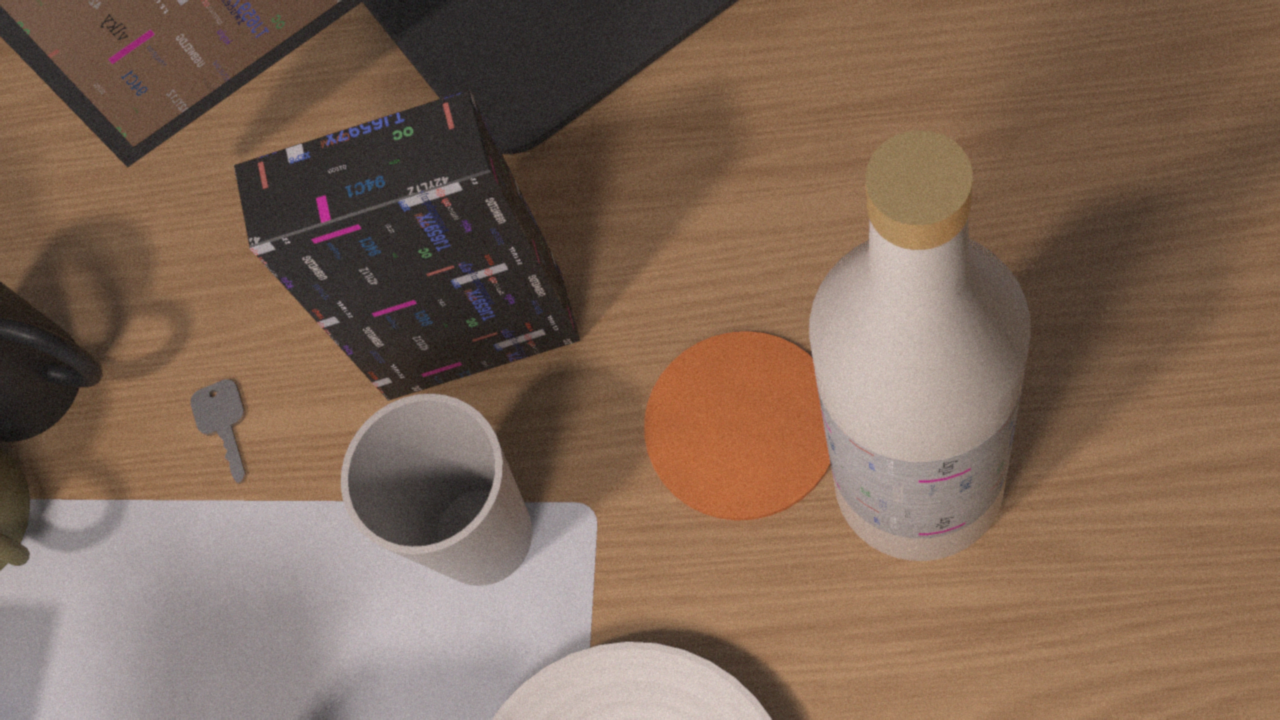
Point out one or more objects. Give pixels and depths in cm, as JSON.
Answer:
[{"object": "coaster", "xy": [738, 426], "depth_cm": 76.2}, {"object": "cup", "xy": [437, 490], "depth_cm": 75.4}]

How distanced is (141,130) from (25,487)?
0.188 meters

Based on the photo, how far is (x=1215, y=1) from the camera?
2.638ft

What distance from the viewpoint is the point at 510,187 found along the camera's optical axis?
683mm

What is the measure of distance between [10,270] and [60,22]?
213mm

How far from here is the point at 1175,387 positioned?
740 millimetres

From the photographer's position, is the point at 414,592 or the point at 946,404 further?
the point at 414,592

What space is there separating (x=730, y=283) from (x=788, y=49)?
5.14 inches

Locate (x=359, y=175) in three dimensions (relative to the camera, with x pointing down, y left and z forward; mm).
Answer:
(-71, 108, 635)

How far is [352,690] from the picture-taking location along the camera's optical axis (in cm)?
75.0

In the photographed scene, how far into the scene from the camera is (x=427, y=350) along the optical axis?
2.485ft

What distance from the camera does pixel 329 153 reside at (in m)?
0.641

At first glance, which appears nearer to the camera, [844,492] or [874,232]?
[874,232]

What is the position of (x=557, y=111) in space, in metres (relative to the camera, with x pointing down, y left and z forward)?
(-0.125, 0.042, 0.829)

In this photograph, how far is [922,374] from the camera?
539 millimetres

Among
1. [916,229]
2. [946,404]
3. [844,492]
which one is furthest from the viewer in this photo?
[844,492]

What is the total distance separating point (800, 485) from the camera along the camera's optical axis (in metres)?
0.747

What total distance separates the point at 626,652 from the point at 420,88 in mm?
324
